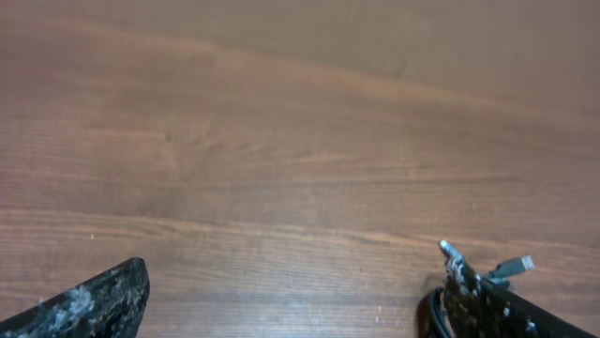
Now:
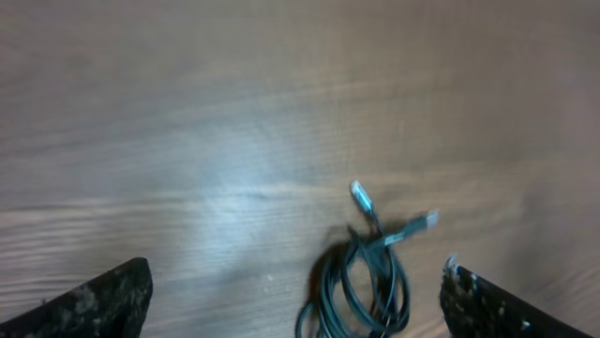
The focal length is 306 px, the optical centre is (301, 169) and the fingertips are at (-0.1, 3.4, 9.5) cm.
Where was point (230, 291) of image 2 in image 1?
[346, 314]
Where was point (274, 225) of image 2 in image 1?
[377, 264]
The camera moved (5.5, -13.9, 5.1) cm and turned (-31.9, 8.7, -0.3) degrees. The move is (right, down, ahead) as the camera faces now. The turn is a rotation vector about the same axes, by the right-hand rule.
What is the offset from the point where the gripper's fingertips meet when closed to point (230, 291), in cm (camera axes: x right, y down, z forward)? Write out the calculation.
In image 1: (346, 314)
Lens distortion: small
Without the rotation = (346, 314) rotated by (31.9, -8.7, 0.3) degrees = (296, 133)
Parallax in y = 133 - 291 = -158 px
Pixels from centre = 133 - 169 = -36 px
Depth = (focal length · move down - pixels from centre · move ahead) / parallax = (306 · (-13.9) - (-36) · 5.1) / (-158) = (-4253.4 - (-183.6)) / (-158) = -4069.8 / (-158) = 25.8 cm
Right of the camera = (x - centre x) · depth / focal length = (230 - 301) · 25.8 / 306 = -6.0 cm
Down from the camera = (y - centre y) · depth / focal length = (291 - 169) · 25.8 / 306 = 10.3 cm
From the fingertips = (right, down, depth) - fingertips = (-6.0, 10.3, 25.8) - (-0.1, 3.4, 9.5) = (-5.9, 6.9, 16.3) cm
Would the fingertips close on that exact spot? no
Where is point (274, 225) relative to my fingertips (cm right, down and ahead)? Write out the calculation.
In image 1: (377, 264)
Lens distortion: small
Without the rotation = (377, 264) rotated by (31.9, -8.7, 0.3) degrees = (327, 89)
Parallax in y = 89 - 225 = -136 px
Pixels from centre = 89 - 169 = -80 px
Depth = (focal length · move down - pixels from centre · move ahead) / parallax = (306 · (-13.9) - (-80) · 5.1) / (-136) = (-4253.4 - (-408)) / (-136) = -3845.4 / (-136) = 28.3 cm
Right of the camera = (x - centre x) · depth / focal length = (274 - 301) · 28.3 / 306 = -2.5 cm
Down from the camera = (y - centre y) · depth / focal length = (225 - 169) · 28.3 / 306 = 5.2 cm
From the fingertips = (right, down, depth) - fingertips = (-2.5, 5.2, 28.3) - (-0.1, 3.4, 9.5) = (-2.4, 1.8, 18.8) cm
Would the fingertips close on that exact spot? no
